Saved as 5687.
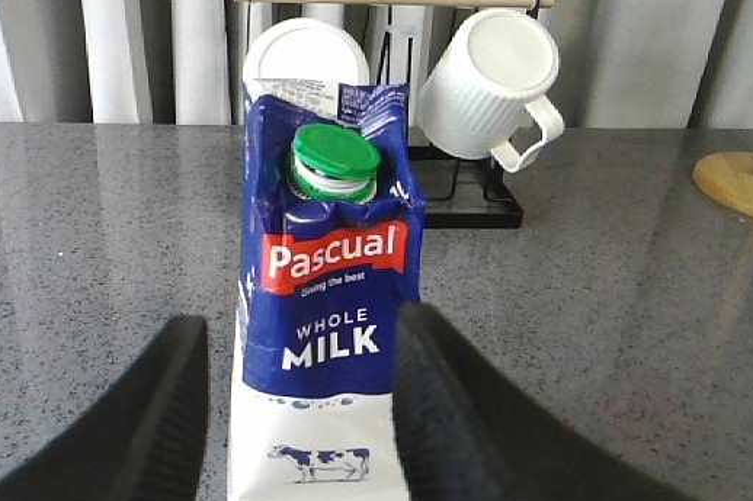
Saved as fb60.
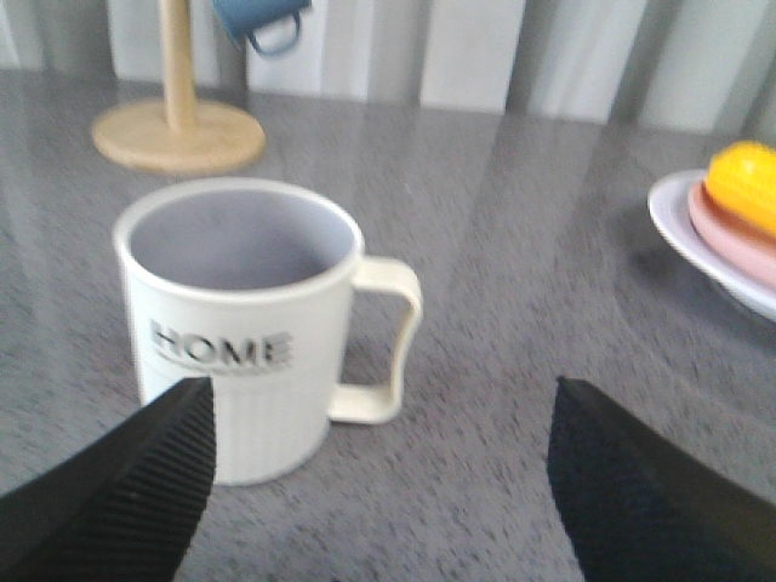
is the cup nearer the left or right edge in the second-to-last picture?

right

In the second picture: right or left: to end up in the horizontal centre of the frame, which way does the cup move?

right

